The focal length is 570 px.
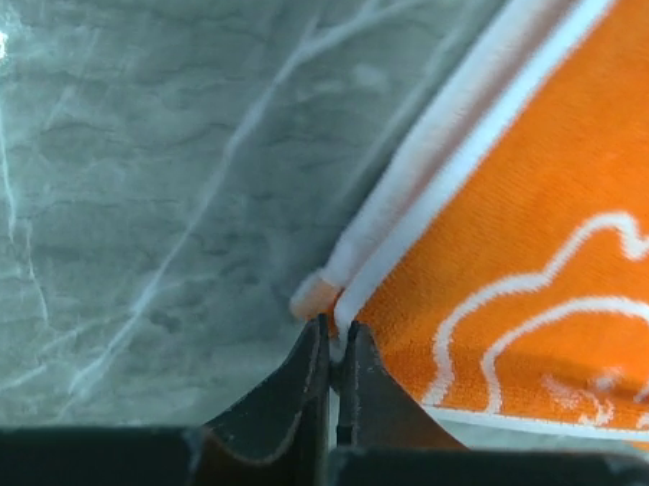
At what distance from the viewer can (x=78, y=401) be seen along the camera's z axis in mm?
154

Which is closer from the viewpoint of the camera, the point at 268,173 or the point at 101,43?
the point at 101,43

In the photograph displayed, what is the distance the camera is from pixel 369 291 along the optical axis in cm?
15.7

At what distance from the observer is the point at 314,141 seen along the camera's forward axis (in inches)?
5.22

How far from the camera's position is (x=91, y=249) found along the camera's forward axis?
0.13 metres

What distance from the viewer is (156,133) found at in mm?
121

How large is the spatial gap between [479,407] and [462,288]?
2.06 inches

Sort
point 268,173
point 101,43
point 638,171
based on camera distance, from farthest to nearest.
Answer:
point 638,171 > point 268,173 > point 101,43

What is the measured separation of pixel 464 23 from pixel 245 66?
50 millimetres

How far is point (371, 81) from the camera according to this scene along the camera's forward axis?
12.8 centimetres

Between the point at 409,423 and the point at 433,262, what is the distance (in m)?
0.09

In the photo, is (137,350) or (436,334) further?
(436,334)

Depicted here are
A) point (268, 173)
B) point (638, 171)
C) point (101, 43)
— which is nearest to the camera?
point (101, 43)

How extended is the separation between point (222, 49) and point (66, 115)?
3.3 centimetres

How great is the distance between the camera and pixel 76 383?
150 millimetres

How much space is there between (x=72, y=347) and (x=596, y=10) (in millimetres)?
153

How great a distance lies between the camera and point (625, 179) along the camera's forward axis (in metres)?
0.17

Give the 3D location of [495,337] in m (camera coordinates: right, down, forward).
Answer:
(0.060, 0.033, 0.191)

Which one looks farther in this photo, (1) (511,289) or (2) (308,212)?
(1) (511,289)

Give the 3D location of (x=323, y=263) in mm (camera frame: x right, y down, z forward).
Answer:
(0, 6, 152)

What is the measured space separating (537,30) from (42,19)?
0.343 ft

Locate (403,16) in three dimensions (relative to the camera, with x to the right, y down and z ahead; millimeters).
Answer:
(17, -49, 123)

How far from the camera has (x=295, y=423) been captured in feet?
0.27
